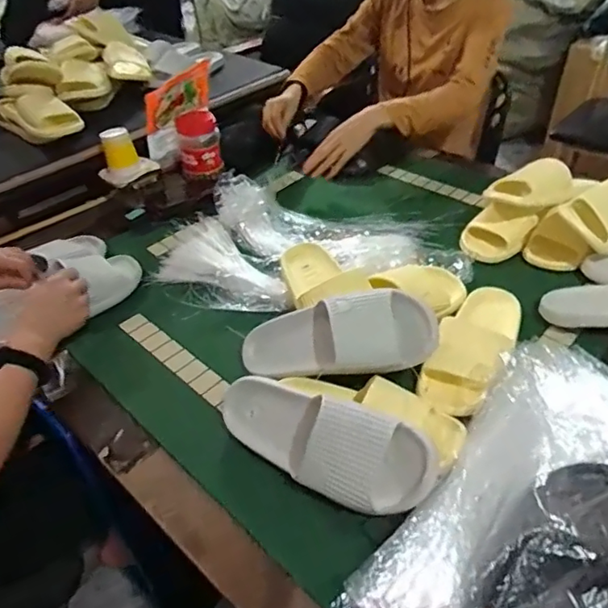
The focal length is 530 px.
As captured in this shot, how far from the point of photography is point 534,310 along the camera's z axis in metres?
0.806

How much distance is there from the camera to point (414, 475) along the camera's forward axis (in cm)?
54.4

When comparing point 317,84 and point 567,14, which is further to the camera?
point 567,14

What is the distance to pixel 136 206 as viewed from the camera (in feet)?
3.507

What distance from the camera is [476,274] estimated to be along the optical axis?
0.856 meters

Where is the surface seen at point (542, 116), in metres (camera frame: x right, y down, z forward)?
(0.948, -0.745, 2.115)

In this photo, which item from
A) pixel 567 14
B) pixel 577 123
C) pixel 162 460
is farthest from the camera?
pixel 567 14

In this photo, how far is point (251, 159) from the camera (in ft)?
4.207

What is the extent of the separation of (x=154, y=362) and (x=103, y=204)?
18.40 inches

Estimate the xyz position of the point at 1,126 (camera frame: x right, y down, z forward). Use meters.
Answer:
(-0.622, -0.365, 1.093)

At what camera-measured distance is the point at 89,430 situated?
678 mm

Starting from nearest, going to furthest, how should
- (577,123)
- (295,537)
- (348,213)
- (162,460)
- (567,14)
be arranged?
(295,537)
(162,460)
(348,213)
(577,123)
(567,14)

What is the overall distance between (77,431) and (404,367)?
423 mm

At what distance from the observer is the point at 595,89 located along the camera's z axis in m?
1.885

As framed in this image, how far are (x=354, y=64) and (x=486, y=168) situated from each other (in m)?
0.437

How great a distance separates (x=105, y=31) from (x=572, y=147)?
5.035ft

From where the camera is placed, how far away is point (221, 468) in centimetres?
63.4

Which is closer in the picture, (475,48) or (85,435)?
(85,435)

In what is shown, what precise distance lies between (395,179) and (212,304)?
51.0 centimetres

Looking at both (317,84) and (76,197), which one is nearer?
(76,197)

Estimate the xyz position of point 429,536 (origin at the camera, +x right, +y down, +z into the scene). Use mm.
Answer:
(120, 223, 510)

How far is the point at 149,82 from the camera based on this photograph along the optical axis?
122.3cm

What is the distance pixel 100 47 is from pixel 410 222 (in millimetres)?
888
